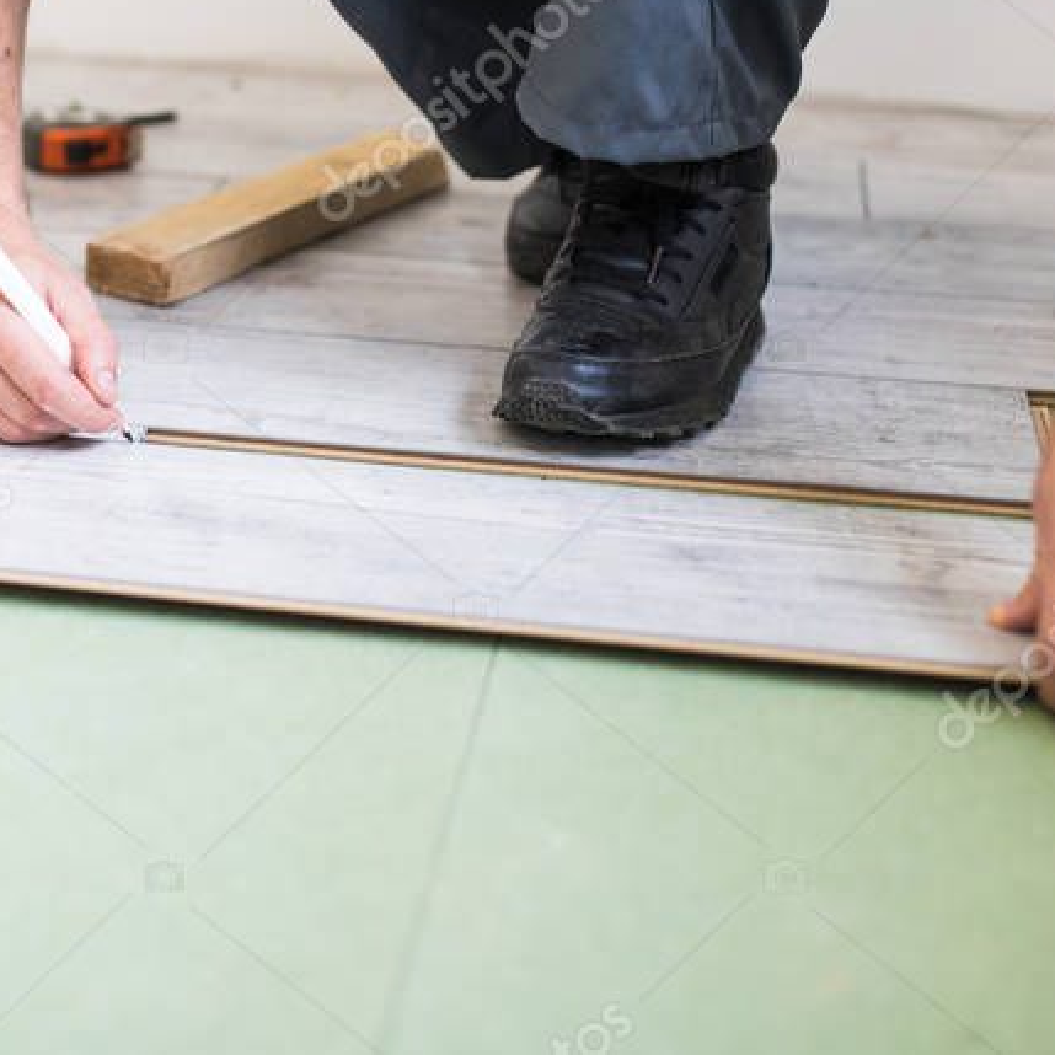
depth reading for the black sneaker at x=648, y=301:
1.56 m
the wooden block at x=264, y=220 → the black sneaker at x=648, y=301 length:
0.36 m
